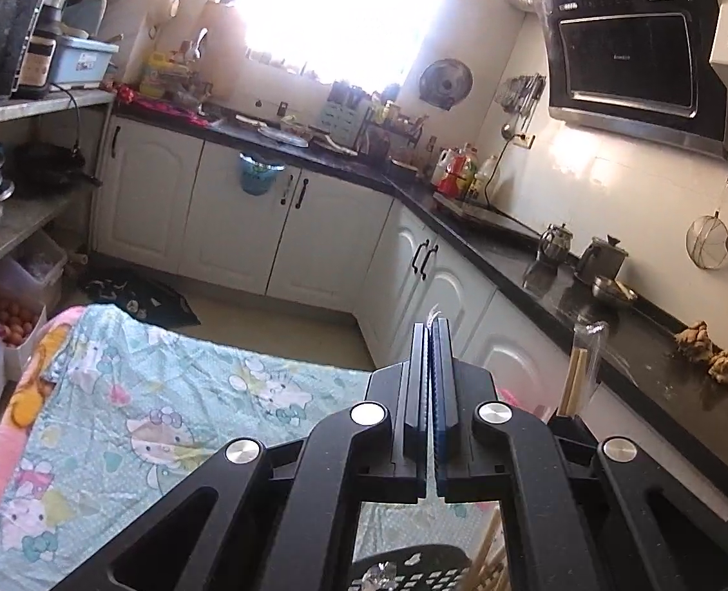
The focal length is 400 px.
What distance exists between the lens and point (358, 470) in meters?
0.075

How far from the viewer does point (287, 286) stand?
174.8 cm

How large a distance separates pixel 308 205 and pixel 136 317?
832 mm

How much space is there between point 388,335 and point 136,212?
1139mm

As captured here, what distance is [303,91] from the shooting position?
1854mm

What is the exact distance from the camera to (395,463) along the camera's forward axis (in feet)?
0.248

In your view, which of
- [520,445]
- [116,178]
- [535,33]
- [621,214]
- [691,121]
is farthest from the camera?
[535,33]

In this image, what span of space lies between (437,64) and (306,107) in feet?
2.477

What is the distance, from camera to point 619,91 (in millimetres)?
1066

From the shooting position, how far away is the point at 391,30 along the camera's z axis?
5.968 ft

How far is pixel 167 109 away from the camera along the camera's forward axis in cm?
131.3

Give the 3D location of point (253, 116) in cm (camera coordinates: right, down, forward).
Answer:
(-59.6, -89.4, 184.3)

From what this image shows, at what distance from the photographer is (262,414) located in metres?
0.501

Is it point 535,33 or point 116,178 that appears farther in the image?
point 535,33

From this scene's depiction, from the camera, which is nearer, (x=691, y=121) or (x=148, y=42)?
(x=691, y=121)

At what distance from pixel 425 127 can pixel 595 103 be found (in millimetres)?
1012

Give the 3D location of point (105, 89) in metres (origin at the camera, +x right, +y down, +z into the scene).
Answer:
(-1.015, -0.711, 1.118)
